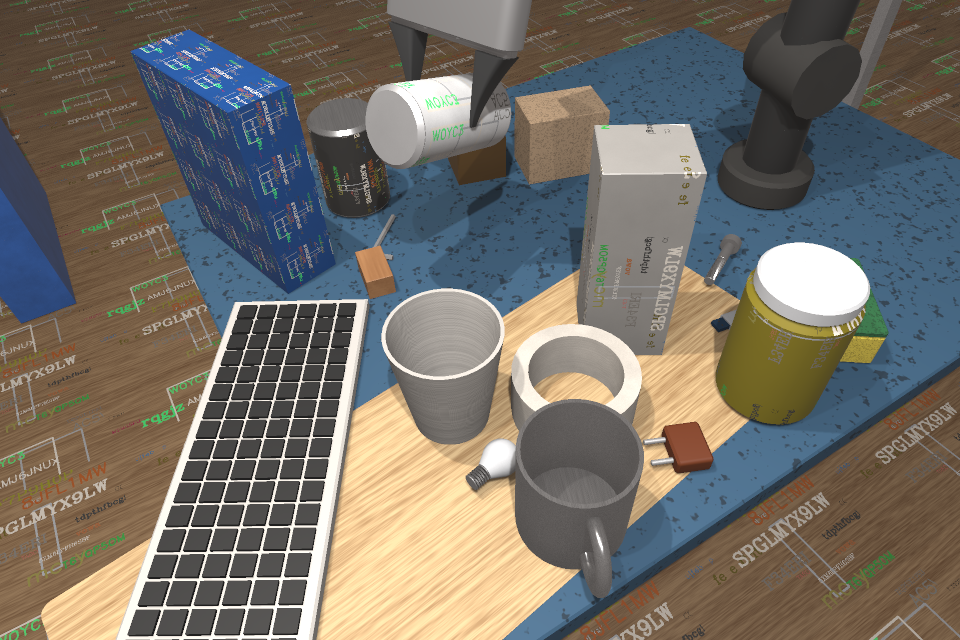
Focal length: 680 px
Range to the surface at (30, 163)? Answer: 2023 millimetres
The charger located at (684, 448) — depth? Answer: 524 millimetres
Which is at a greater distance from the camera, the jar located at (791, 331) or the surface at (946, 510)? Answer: the surface at (946, 510)
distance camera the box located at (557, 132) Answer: 752 millimetres
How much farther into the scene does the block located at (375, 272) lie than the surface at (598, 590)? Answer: 247 millimetres
